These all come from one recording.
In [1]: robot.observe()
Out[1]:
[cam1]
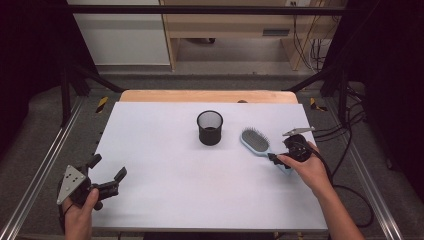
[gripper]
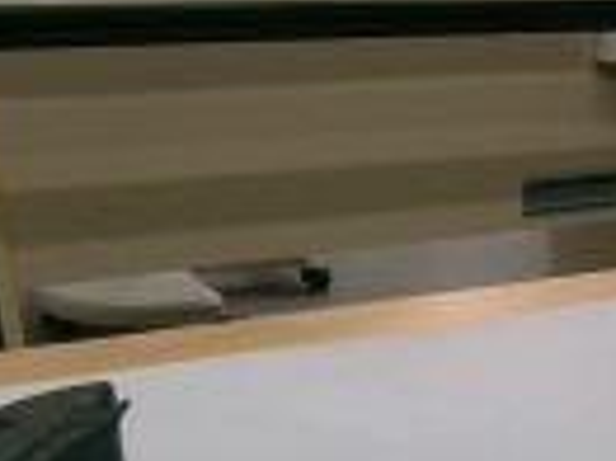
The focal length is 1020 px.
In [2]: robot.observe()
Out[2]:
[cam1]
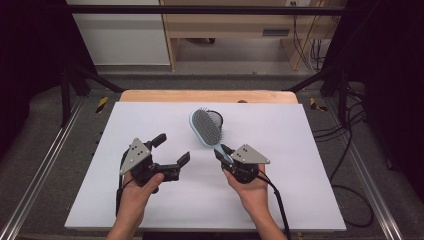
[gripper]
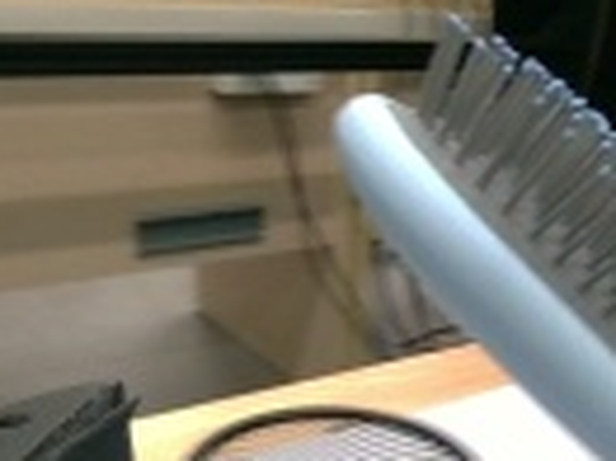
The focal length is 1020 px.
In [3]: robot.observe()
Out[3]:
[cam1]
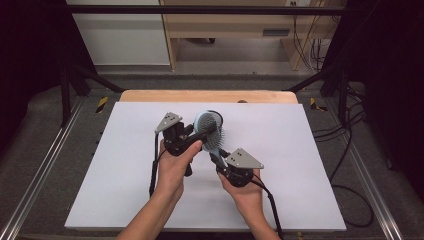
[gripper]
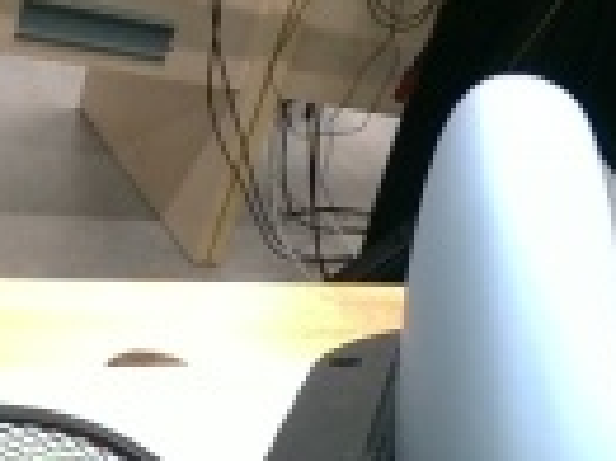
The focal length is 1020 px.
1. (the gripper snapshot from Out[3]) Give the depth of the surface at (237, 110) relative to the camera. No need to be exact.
1.7m from the camera.
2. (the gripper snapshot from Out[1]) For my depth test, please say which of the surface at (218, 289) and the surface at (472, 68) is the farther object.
The surface at (218, 289), it's more distant.
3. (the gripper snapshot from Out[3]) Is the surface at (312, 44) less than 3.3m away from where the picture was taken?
Yes
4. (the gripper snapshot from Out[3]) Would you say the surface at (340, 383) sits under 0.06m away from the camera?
No
